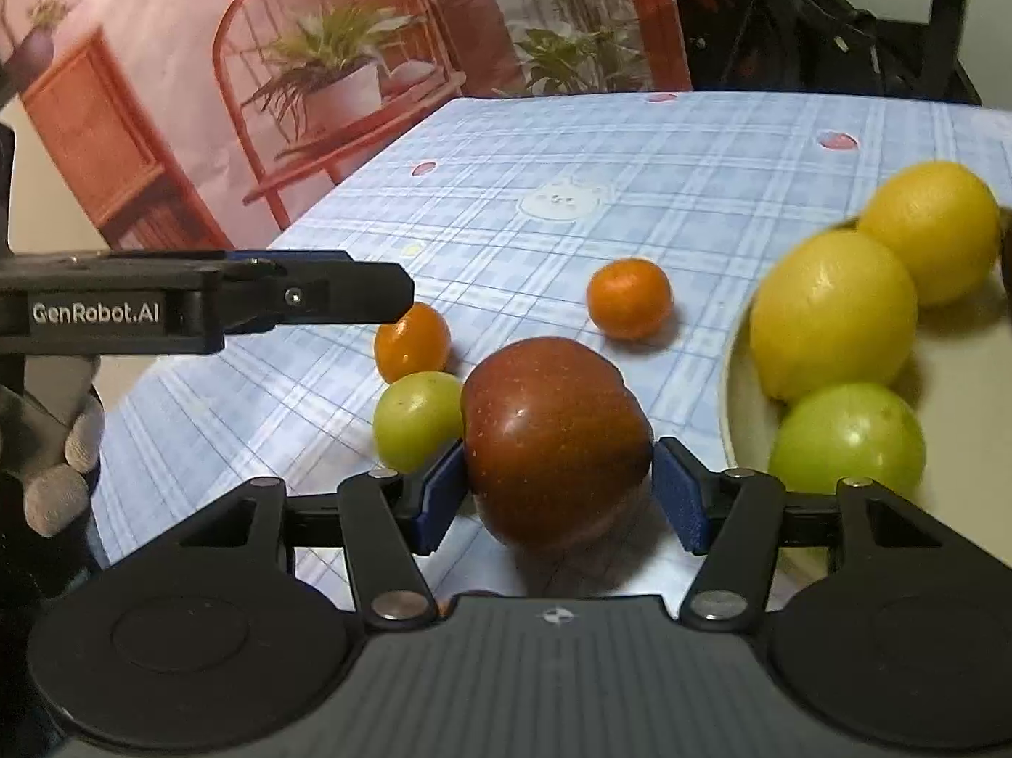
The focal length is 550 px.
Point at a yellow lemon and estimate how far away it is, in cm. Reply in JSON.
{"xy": [834, 310], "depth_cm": 14.8}
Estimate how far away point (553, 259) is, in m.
0.307
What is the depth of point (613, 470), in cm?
13.1
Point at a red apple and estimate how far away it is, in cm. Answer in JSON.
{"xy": [560, 438], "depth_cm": 12.7}
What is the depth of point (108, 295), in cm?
8.8
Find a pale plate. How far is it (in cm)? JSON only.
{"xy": [1011, 474], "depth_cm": 12.7}
